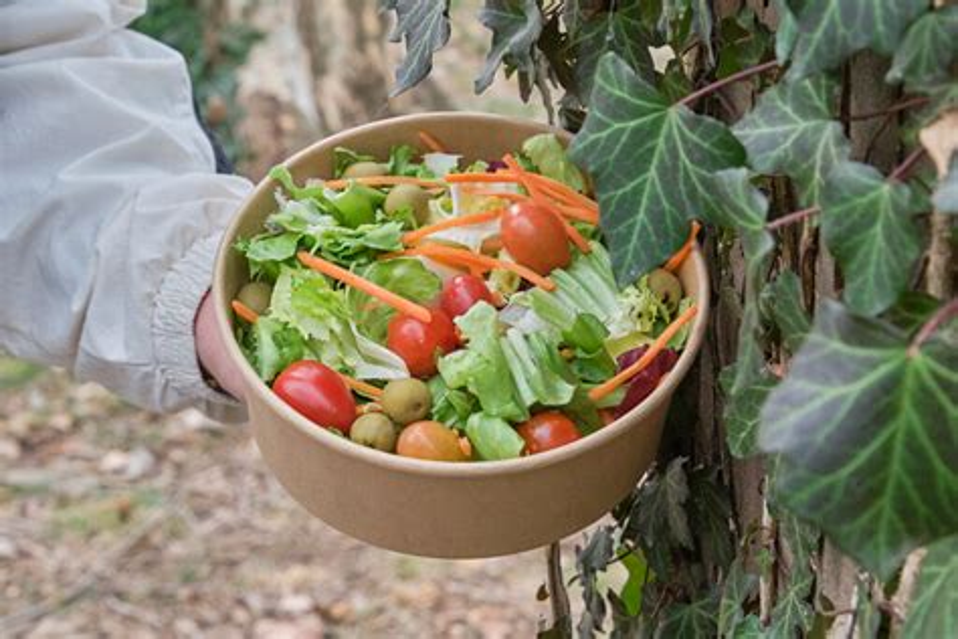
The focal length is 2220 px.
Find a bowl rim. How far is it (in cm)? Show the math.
Pixel: (427, 464)
Endpoints: (217, 265), (661, 403)
Size in pixels = √((661 - 217)² + (403 - 265)²) = 465 px
Actual size ≈ 15.0 cm
Distance from the camera = focal length · actual size / size in pixels = 2220 · 15.0 / 465 = 71.6 cm
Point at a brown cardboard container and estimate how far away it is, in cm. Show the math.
Pixel: (443, 486)
Endpoints: (273, 183), (544, 542)
Size in pixels = √((544 - 273)² + (542 - 183)²) = 450 px
Actual size ≈ 14.8 cm
Distance from the camera = focal length · actual size / size in pixels = 2220 · 14.8 / 450 = 73.0 cm
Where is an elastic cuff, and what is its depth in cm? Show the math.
Pixel: (182, 332)
Endpoints: (190, 247), (197, 407)
Size in pixels = √((197 - 190)² + (407 - 247)²) = 160 px
Actual size ≈ 6.7 cm
Distance from the camera = focal length · actual size / size in pixels = 2220 · 6.7 / 160 = 93.0 cm
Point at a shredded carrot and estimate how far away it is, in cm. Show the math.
Pixel: (484, 263)
Endpoints: (405, 251), (554, 284)
Size in pixels = √((554 - 405)² + (284 - 251)²) = 153 px
Actual size ≈ 5.4 cm
Distance from the camera = focal length · actual size / size in pixels = 2220 · 5.4 / 153 = 78.4 cm
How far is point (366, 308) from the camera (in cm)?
78.5
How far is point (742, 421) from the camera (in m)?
0.71
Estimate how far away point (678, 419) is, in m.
0.83
